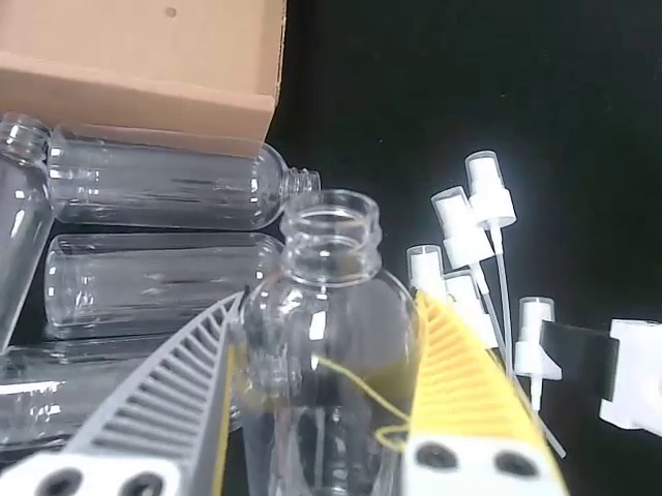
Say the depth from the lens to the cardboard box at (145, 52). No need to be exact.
0.24 meters

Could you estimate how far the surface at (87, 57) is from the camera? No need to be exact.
0.23 meters

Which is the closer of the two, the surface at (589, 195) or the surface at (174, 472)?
The surface at (174, 472)

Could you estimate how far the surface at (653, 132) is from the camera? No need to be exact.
0.34 meters

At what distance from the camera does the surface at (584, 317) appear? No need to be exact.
0.28 meters

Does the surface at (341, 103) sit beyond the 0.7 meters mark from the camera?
No

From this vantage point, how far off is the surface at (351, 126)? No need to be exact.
0.28 meters

